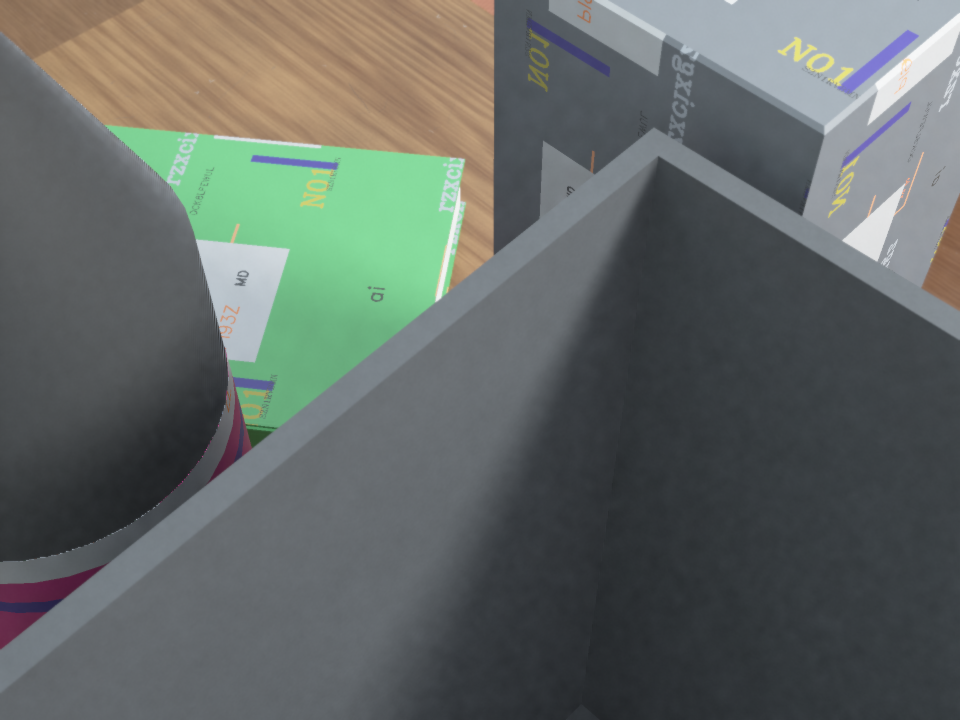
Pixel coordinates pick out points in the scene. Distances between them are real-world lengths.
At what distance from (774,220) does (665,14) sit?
0.139 feet

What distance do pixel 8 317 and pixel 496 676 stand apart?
14.5 centimetres

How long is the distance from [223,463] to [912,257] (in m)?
0.152

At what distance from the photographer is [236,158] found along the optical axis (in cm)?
48.2

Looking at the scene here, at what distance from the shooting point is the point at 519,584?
271 millimetres

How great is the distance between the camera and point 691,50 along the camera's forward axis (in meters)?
0.207

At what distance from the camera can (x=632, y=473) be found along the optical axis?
0.270 meters

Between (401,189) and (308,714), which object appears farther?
(401,189)

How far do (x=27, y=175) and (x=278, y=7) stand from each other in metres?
0.396

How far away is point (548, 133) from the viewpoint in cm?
24.8

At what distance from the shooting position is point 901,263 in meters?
0.276

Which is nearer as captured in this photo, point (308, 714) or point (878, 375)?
point (878, 375)

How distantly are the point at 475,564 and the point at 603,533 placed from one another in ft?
0.194

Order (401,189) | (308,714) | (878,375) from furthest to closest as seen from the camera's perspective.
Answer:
(401,189) > (308,714) > (878,375)

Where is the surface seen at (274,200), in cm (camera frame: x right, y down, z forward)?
(-7.4, -5.8, 46.9)

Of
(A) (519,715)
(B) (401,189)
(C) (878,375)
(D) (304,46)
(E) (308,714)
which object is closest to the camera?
(C) (878,375)

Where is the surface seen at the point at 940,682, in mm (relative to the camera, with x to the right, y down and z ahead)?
(83, 58, 235)

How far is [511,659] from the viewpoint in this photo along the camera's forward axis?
29.7 cm

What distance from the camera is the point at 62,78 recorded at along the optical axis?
546 millimetres

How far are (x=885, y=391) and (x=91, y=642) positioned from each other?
120 mm

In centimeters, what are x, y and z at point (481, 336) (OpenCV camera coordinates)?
(0.0, -0.3, 19.2)

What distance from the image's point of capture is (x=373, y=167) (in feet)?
1.572

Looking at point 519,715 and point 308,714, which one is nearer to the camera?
point 308,714
